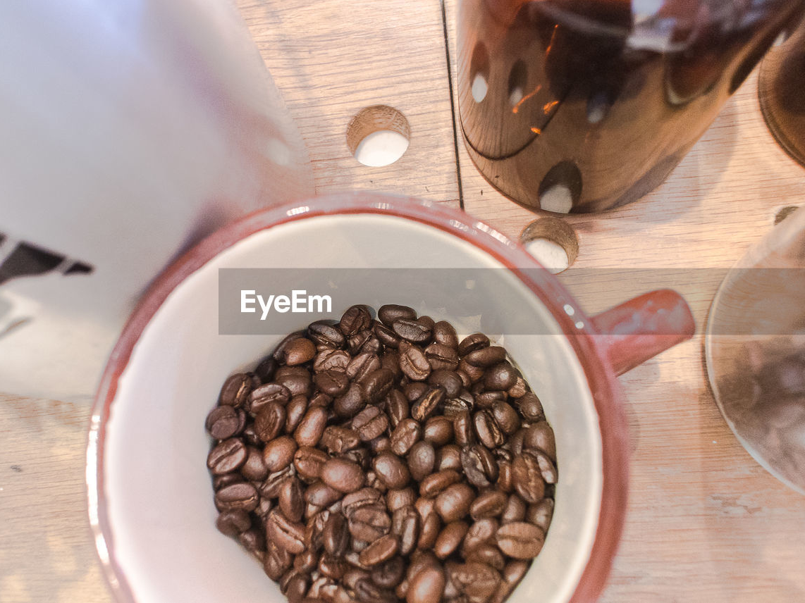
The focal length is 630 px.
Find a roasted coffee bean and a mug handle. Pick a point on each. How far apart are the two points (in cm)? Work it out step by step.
Roasted coffee bean: pixel (406, 528), depth ≈ 15.2 cm
Mug handle: pixel (643, 327), depth ≈ 13.4 cm
Gap across the image ≈ 6.9 cm
Depth gap = 15.2 − 13.4 = 1.8 cm
Straight-line distance = √(gap across the image² + depth gap²) = √(6.9² + 1.8²) = 7.1 cm
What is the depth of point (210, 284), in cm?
14.3
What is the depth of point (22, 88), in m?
0.10
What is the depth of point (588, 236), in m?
0.19
